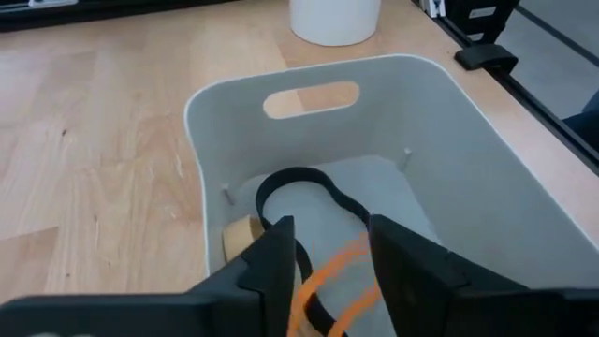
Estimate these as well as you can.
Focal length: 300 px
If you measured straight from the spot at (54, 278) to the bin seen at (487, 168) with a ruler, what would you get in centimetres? about 24.5 centimetres
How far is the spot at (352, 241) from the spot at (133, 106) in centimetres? about 22.0 centimetres
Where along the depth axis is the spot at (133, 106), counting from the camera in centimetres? about 26.5 centimetres
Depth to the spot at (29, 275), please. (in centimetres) about 17.8 centimetres
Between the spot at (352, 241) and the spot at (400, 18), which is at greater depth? the spot at (400, 18)
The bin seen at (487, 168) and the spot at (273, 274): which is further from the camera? the bin seen at (487, 168)
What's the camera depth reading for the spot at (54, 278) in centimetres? about 17.7 centimetres
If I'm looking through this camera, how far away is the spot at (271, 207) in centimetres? about 20.0 centimetres
